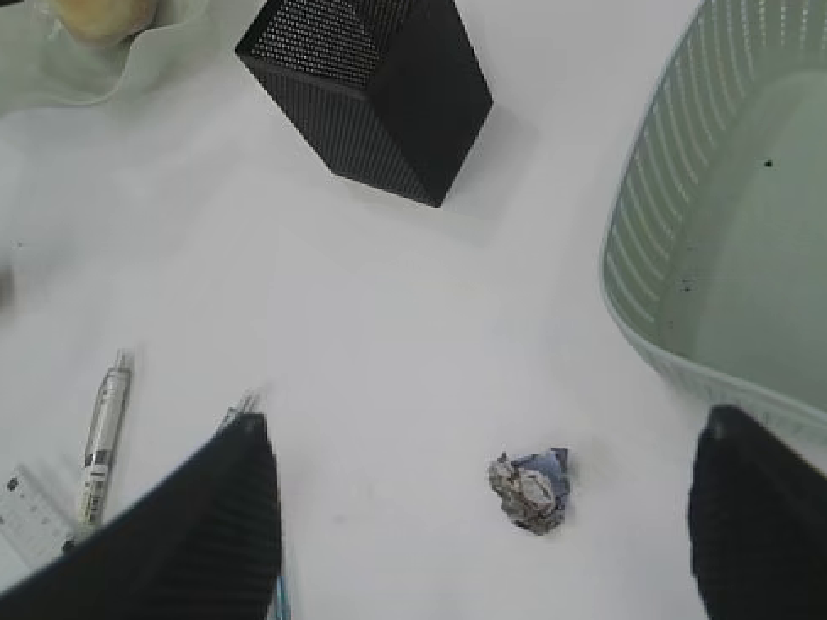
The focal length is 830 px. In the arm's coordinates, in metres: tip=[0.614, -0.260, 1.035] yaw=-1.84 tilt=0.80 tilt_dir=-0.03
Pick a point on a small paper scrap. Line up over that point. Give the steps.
Small paper scrap: at (530, 485)
Spot straight below the gripper: (613, 516)
Error right in the image ≈ -0.033 m
Error up in the image ≈ 0.012 m
Image right, in the arm's axes = (cos(yaw), sin(yaw)) = (cos(-1.84), sin(-1.84)) = (-0.266, -0.964)
Image up, in the arm's axes = (-sin(yaw), cos(yaw)) = (0.964, -0.266)
Move = error right × image right + error up × image up = -0.033 × (-0.266, -0.964) + 0.012 × (0.964, -0.266) = (0.020, 0.029) m
New position = tip + move = (0.614, -0.260) + (0.020, 0.029) = (0.634, -0.231) m
Distance to move = √(0.020² + 0.029²) = 0.035 m
Lined up to begin with (within 0.02 m)? 0.035 ≥ 0.02, so no
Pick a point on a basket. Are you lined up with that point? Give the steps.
Basket: at (812, 262)
Spot straight below the gripper: (613, 516)
Error right in the image ≈ 0.096 m
Error up in the image ≈ 0.108 m
Image right, in the arm's axes = (cos(yaw), sin(yaw)) = (cos(-1.84), sin(-1.84)) = (-0.266, -0.964)
Image up, in the arm's axes = (-sin(yaw), cos(yaw)) = (0.964, -0.266)
Move = error right × image right + error up × image up = 0.096 × (-0.266, -0.964) + 0.108 × (0.964, -0.266) = (0.079, -0.121) m
New position = tip + move = (0.614, -0.260) + (0.079, -0.121) = (0.693, -0.381) m
Distance to move = √(0.079² + (-0.121)²) = 0.145 m
Lined up (within 0.02 m)? 0.145 ≥ 0.02, so no
